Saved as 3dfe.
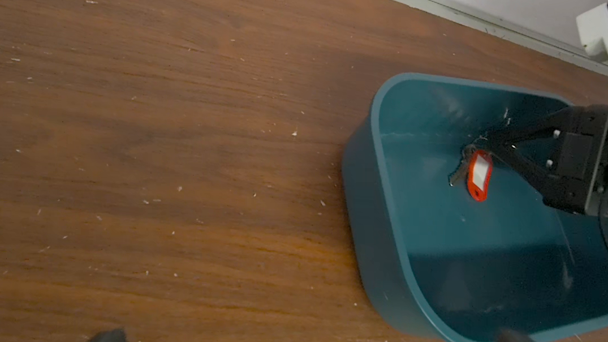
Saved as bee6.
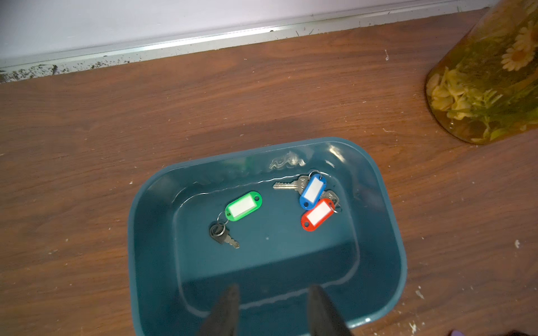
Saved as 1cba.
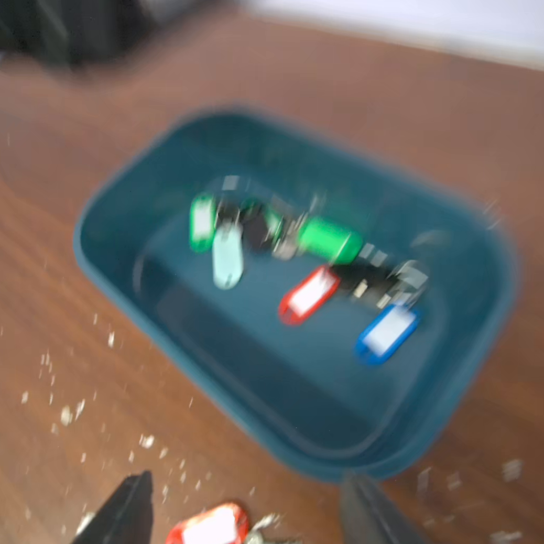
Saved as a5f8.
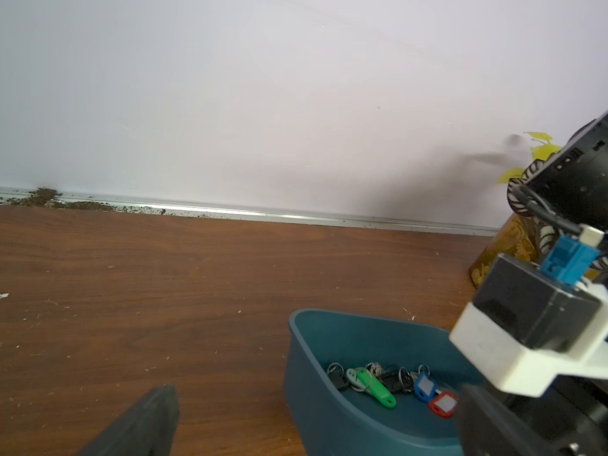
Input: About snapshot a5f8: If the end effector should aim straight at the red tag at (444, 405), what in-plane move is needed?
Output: Adjust 5.5 inches right and 8.1 inches down.
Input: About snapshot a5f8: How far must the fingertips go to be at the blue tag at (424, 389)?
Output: 11.0 inches from the fingertips.
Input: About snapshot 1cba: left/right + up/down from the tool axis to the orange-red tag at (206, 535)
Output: Needs 0.6 inches left and 4.4 inches down to point at the orange-red tag at (206, 535).
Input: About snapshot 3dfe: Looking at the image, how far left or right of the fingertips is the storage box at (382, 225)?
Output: Approximately 1.8 inches right.
